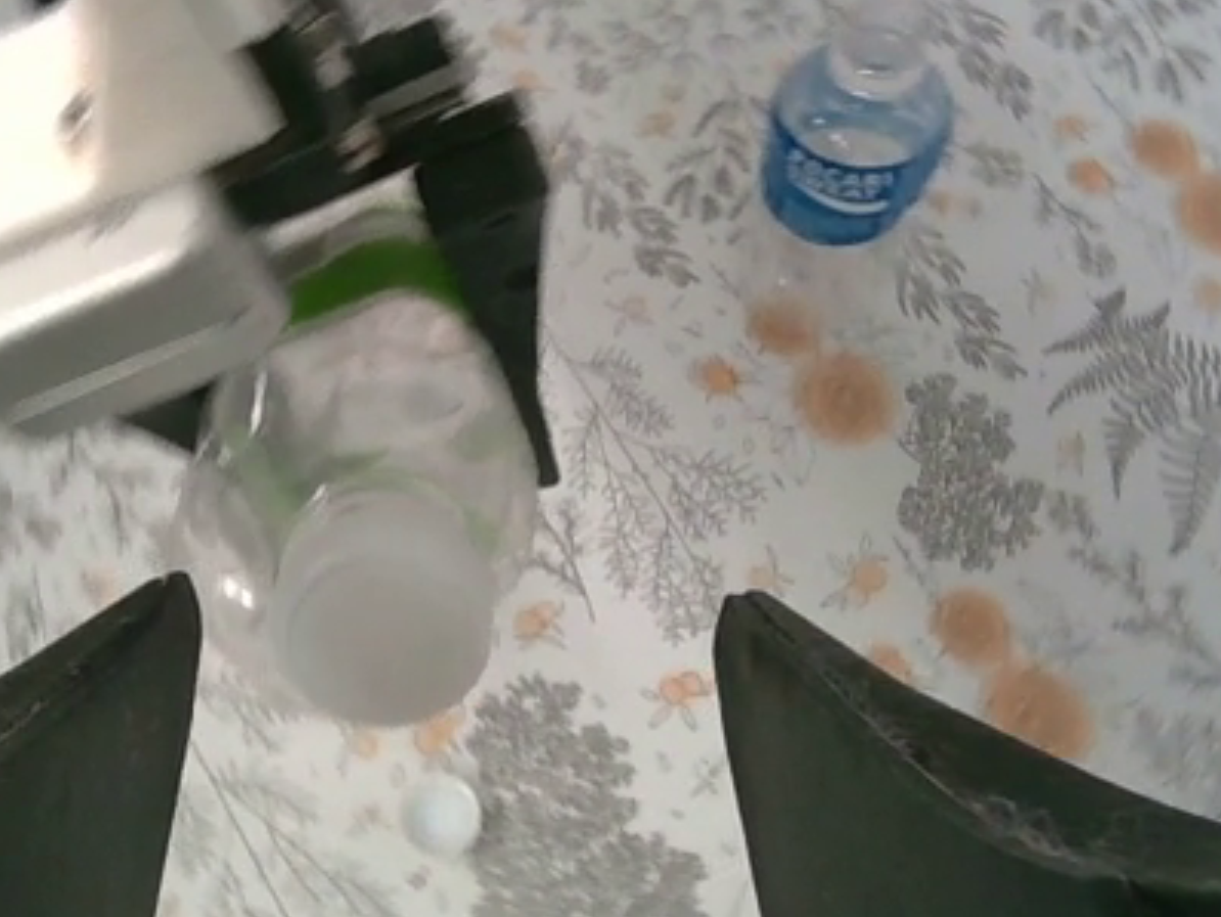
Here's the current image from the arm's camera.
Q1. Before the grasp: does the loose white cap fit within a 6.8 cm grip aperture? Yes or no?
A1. yes

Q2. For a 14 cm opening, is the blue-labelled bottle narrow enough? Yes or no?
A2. yes

